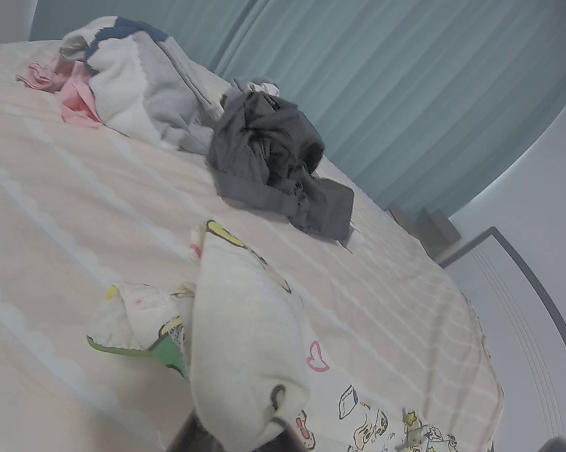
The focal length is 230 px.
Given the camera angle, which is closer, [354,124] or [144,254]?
[144,254]

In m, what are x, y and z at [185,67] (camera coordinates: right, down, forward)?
(-0.152, -0.279, 0.339)

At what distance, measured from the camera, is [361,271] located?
503 millimetres

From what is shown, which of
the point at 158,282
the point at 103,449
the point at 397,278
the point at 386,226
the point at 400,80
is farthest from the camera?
the point at 400,80

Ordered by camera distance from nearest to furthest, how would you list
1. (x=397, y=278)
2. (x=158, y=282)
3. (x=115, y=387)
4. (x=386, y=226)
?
1. (x=115, y=387)
2. (x=158, y=282)
3. (x=397, y=278)
4. (x=386, y=226)

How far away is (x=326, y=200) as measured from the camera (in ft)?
1.44

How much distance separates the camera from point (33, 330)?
0.09 meters

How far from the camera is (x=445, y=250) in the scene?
1.39 metres

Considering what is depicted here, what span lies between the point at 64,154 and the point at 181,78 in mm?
230

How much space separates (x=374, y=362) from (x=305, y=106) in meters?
1.31

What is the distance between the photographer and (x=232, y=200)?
1.132 ft

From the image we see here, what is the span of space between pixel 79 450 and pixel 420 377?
0.55m

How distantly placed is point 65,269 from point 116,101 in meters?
0.25

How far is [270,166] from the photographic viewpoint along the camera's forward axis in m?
0.39

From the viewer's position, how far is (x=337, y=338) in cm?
29.6

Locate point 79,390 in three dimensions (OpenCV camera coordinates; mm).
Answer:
(-126, 103, 87)

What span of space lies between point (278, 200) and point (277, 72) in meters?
1.15

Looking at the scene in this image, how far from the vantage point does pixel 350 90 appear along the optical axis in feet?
3.99

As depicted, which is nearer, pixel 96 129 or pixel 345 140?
pixel 96 129

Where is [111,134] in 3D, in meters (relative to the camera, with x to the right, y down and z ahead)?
(-0.232, -0.140, 0.262)

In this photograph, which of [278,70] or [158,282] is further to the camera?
[278,70]

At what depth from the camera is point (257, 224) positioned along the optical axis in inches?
13.71

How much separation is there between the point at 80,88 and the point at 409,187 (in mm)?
1744
